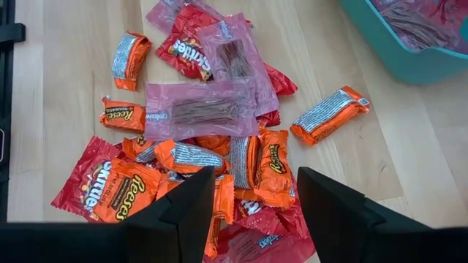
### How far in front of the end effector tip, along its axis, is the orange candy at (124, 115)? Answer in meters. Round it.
0.15

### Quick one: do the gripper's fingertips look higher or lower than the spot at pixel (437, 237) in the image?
higher

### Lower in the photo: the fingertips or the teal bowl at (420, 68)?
the fingertips

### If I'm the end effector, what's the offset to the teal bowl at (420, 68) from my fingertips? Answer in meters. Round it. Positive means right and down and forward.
0.15, -0.04, 0.11

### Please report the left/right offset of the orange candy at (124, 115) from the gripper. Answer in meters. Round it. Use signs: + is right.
-0.13

